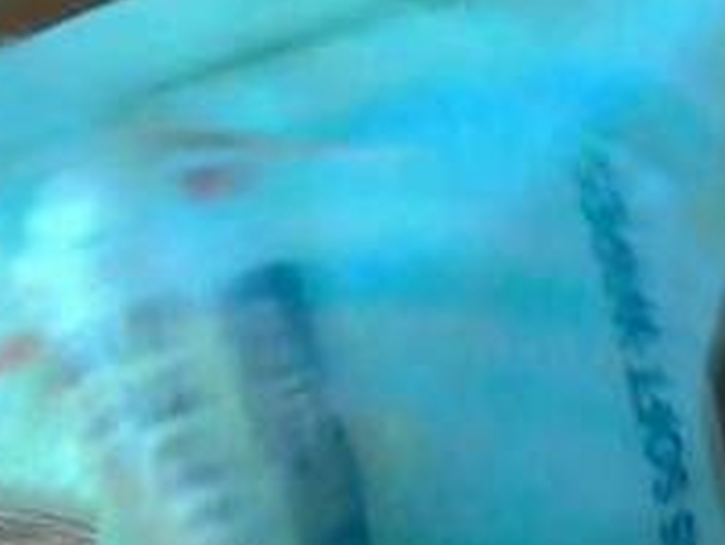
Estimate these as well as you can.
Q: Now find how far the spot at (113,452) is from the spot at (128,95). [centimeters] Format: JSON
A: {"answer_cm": 2.7}
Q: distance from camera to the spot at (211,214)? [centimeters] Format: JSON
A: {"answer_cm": 8.7}
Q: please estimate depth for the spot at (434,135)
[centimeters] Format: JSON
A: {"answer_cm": 8.6}
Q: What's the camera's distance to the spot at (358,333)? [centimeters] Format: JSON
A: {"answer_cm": 8.3}
